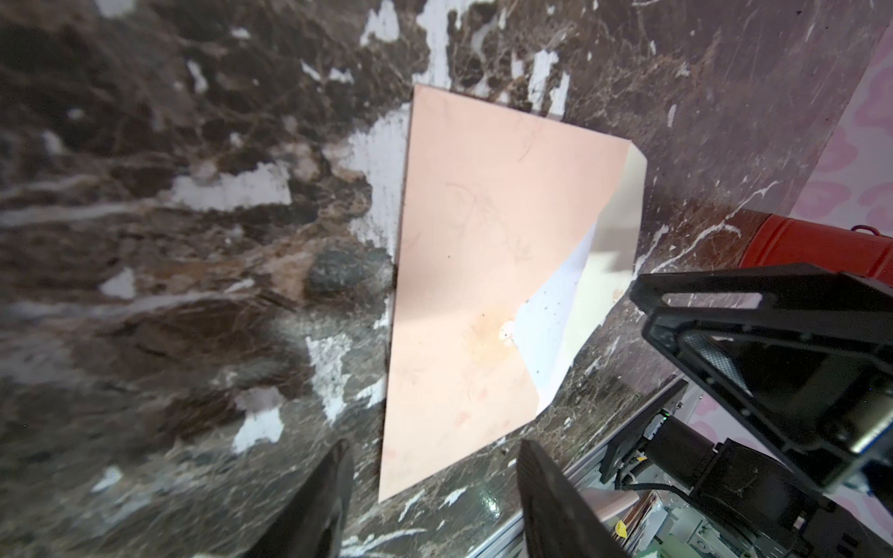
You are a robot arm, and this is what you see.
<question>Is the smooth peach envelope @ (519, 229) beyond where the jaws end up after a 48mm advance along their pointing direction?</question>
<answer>Yes.</answer>
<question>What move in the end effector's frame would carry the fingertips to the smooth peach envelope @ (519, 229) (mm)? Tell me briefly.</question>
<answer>Move 38mm right, 45mm up and 67mm forward.</answer>
